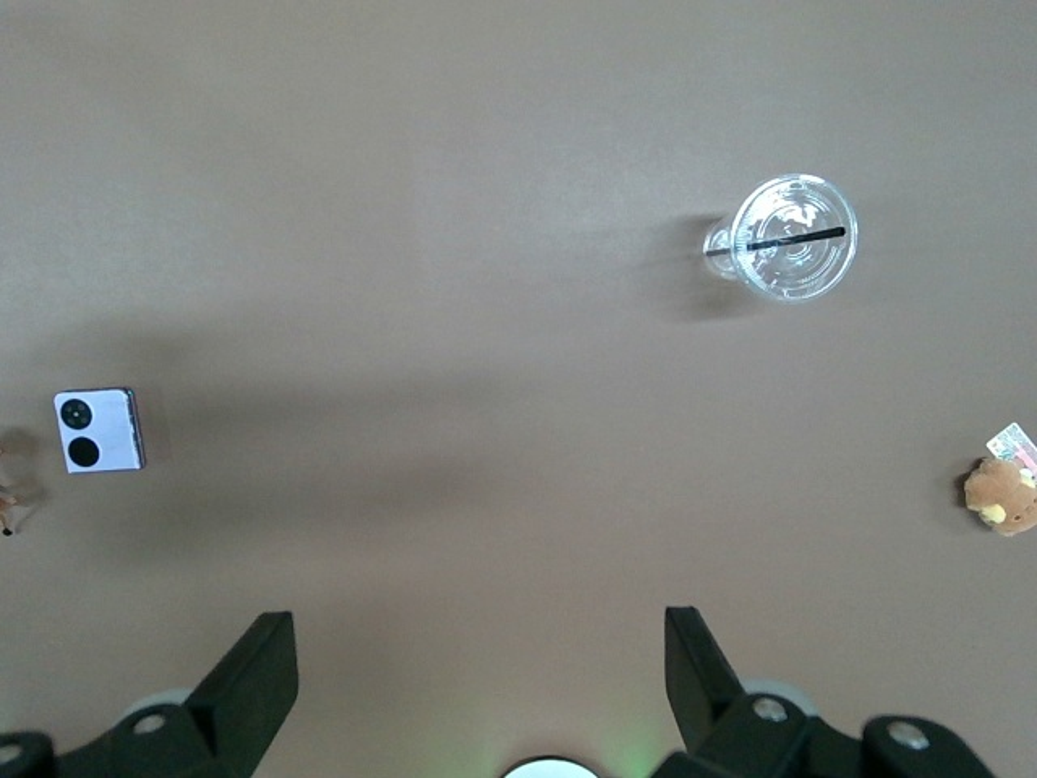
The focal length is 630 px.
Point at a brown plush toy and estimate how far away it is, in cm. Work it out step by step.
Position in the image: (998, 487)
Edge pixels: (1000, 461), (1000, 534)
Size in pixels = 534 - 461 = 73 px
True size: about 7.6 cm
Distance = focal length * true size / size in pixels = 630 * 7.6 / 73 = 65.6 cm
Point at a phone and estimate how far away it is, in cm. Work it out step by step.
Position in the image: (99, 428)
Edge pixels: (92, 390), (106, 471)
Size in pixels = sqrt((106 - 92)^2 + (471 - 390)^2) = 82 px
True size: about 8.5 cm
Distance = focal length * true size / size in pixels = 630 * 8.5 / 82 = 65.3 cm
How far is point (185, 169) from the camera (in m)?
0.605
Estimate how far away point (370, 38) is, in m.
0.583
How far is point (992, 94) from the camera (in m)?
0.587
